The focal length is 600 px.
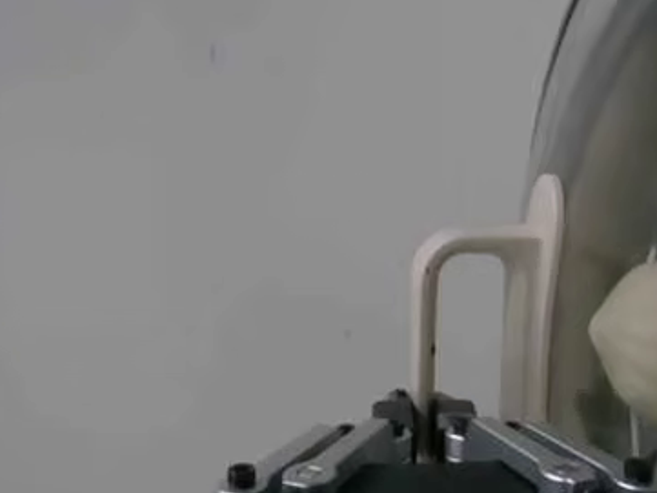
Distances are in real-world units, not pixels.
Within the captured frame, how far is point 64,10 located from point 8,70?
0.068 m

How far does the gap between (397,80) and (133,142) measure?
225 millimetres

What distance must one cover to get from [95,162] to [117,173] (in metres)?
0.020

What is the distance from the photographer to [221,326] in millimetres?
534

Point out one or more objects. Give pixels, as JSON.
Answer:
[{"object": "cream side handle", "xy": [479, 242]}]

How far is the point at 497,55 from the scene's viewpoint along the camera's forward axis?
485 millimetres

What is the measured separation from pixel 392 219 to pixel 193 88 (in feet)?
0.644

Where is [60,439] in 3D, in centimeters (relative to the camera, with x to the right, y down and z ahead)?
(-23.9, 17.4, 55.7)

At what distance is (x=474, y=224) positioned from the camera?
50.7 centimetres

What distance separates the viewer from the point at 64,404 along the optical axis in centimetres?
55.2

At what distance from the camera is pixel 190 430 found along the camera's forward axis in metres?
0.549

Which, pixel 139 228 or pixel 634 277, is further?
pixel 139 228

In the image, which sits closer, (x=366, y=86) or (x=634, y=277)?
(x=634, y=277)

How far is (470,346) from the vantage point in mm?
523

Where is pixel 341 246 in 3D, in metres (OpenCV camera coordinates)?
(0.012, 0.000, 0.518)

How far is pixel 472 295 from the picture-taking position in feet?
1.695

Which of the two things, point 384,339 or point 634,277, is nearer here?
point 634,277

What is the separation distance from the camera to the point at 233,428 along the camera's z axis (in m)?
0.546
